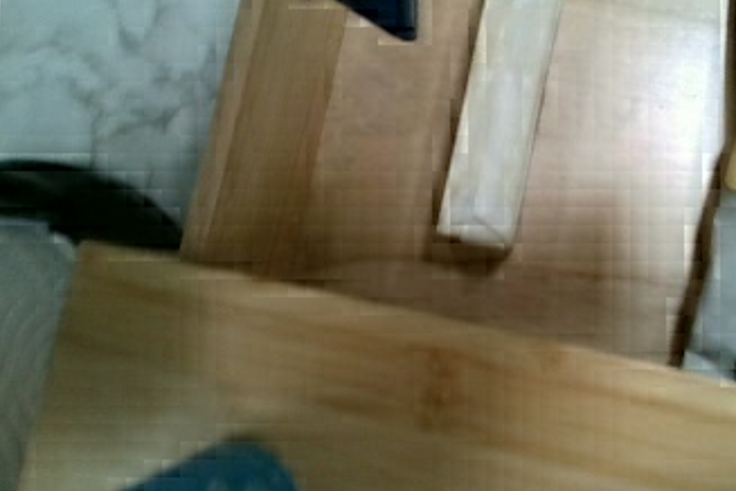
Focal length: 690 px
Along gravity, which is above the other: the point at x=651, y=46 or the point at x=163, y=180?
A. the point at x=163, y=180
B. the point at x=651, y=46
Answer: B
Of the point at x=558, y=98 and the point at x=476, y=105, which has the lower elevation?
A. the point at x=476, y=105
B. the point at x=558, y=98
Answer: B
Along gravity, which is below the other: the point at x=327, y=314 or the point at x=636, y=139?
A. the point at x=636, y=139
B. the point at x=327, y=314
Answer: A
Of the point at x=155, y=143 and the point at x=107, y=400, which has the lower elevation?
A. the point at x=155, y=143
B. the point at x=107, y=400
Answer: A
